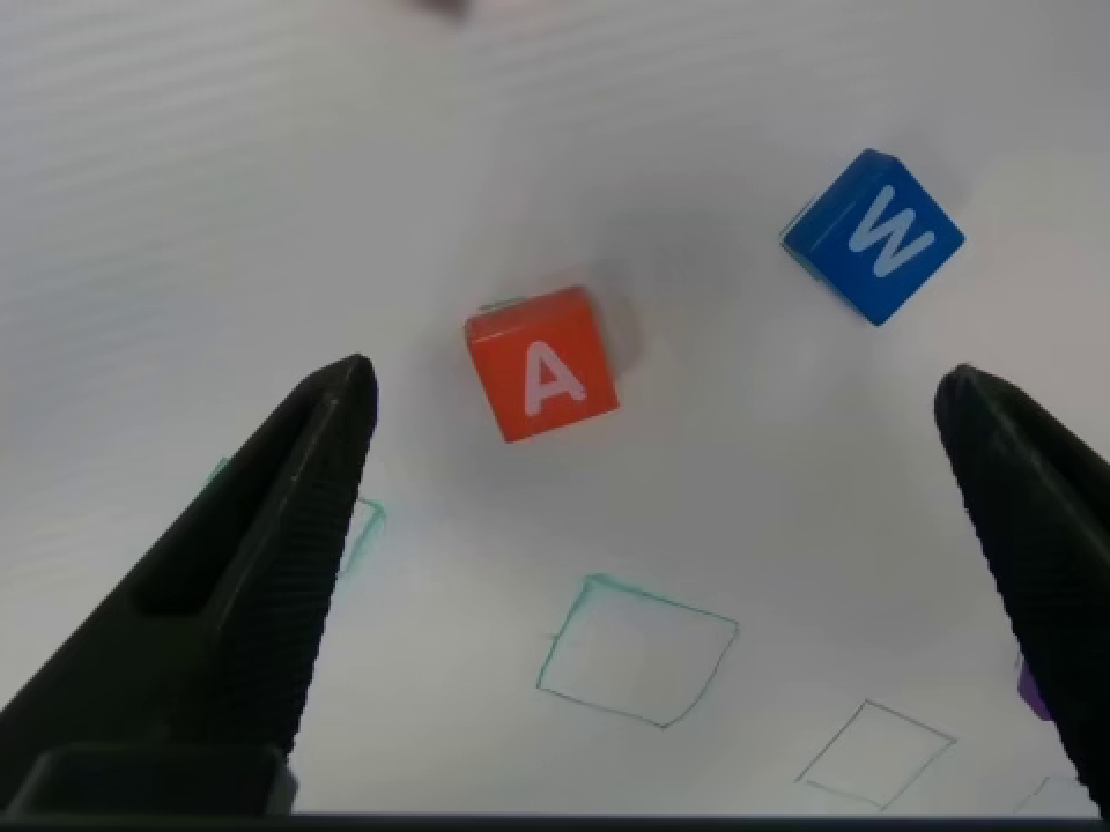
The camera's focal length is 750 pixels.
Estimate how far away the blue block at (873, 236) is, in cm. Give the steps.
Physical size ≈ 2.9 cm
Opposite edges: (828, 282), (921, 189)
Apparent size = √((921 - 828)² + (282 - 189)²) = 132 px
Distance = focal length × physical size / apparent size = 750 × 2.9 / 132 = 16.5 cm
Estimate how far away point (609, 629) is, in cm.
23.6
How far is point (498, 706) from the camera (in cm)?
24.3
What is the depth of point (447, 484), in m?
0.204
